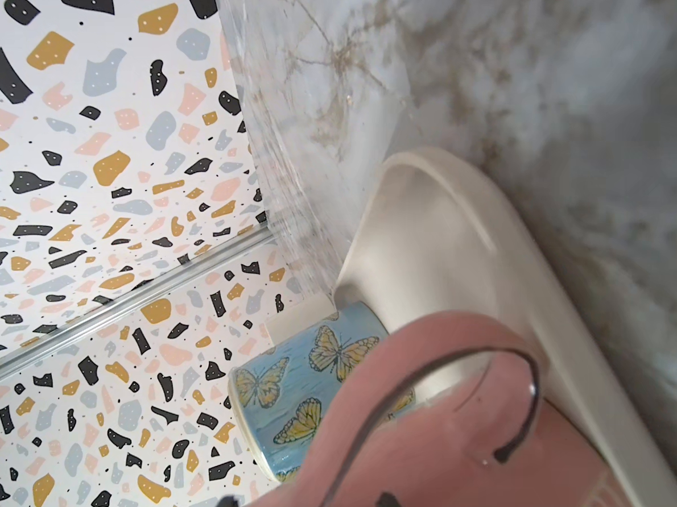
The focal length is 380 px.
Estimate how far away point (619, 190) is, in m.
0.070
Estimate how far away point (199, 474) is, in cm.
81.0
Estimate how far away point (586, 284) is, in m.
0.086
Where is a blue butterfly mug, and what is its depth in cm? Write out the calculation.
Pixel: (282, 389)
Edges: (248, 444), (335, 312)
Span in pixels = √((335 − 248)² + (444 − 312)²) = 158 px
Physical span ≈ 10.4 cm
Distance from the camera = focal length × physical span ÷ span in pixels = 380 × 10.4 ÷ 158 = 25.0 cm
